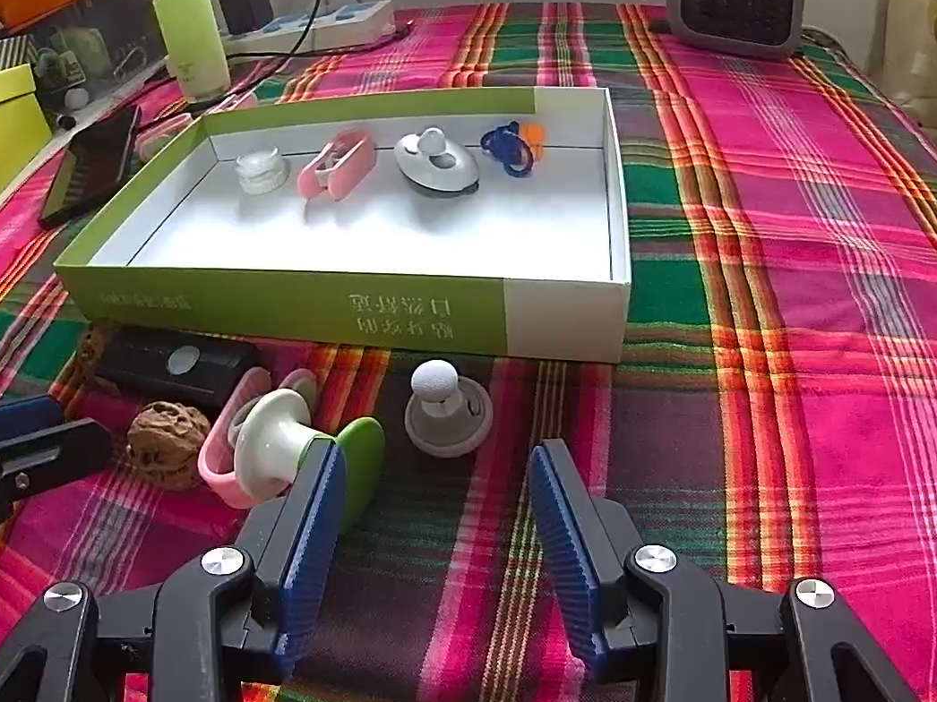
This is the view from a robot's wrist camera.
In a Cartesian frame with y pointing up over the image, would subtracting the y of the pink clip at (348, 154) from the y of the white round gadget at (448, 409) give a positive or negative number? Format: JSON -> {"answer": "negative"}
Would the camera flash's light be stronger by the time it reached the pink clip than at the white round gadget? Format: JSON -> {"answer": "no"}
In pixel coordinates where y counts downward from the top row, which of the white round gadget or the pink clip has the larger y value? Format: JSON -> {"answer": "the white round gadget"}
